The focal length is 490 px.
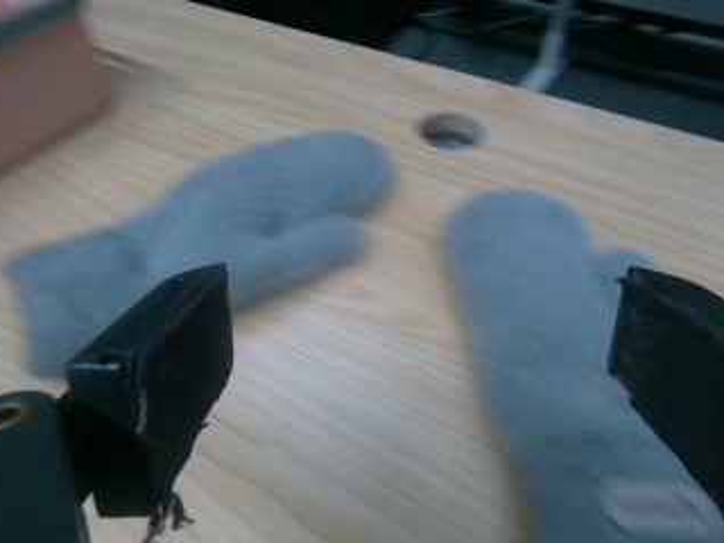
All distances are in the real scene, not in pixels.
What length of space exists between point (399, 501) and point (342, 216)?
16.1 centimetres

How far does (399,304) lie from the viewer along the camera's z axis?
0.267 m

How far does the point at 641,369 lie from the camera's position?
0.084m

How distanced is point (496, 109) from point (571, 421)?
273 mm

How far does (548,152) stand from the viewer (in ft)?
1.152

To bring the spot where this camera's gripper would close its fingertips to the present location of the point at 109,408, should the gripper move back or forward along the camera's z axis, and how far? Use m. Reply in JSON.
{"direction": "back", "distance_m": 0.049}

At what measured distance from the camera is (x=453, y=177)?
33.5 centimetres

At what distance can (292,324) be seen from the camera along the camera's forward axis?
25.9cm

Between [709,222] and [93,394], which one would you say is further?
[709,222]

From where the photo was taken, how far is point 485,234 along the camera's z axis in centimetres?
26.0

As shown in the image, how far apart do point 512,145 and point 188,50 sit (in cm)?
31.2

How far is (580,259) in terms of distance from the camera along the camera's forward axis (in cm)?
25.0

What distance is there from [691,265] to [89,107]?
0.428m

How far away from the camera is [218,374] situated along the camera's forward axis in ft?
0.292

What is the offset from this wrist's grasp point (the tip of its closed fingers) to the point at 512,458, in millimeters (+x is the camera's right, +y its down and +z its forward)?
(50, 69, 86)

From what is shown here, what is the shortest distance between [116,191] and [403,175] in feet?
0.636

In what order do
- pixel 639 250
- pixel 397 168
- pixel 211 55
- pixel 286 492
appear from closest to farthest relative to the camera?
pixel 286 492, pixel 639 250, pixel 397 168, pixel 211 55

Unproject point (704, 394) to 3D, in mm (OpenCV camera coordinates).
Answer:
(50, 18, 71)

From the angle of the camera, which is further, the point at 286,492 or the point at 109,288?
the point at 109,288

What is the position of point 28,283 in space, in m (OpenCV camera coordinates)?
(-0.159, 0.006, 0.237)

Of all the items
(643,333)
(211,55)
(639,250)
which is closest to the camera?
(643,333)

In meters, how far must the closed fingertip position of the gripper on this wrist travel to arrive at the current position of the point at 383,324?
0.148

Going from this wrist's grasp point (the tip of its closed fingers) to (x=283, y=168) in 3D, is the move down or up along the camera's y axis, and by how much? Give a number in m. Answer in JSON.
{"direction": "up", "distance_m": 0.068}

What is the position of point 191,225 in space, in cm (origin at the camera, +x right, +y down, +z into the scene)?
(-9.3, -2.5, 27.1)

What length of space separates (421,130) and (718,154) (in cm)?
21.4

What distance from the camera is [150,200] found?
326 millimetres

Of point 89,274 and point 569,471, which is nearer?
point 569,471
